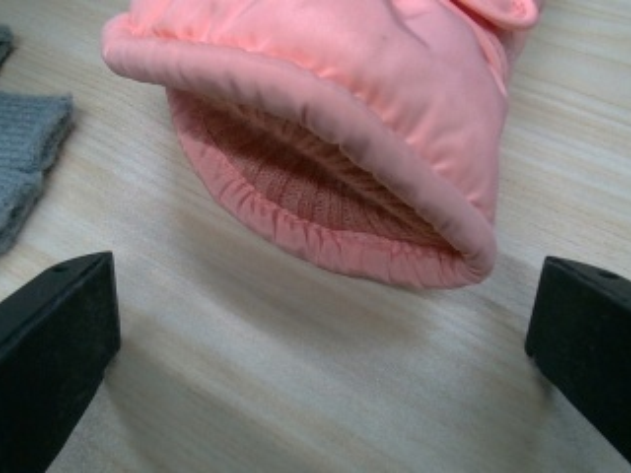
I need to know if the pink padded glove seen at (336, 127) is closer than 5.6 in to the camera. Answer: yes
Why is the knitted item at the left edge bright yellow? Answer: It isn't yellow; the knitted item at the left edge is grey.
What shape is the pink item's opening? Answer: A flattened, pointed oval
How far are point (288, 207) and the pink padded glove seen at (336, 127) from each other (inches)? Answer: 1.8 in
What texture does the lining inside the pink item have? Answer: The lining has a ribbed, knitted texture.
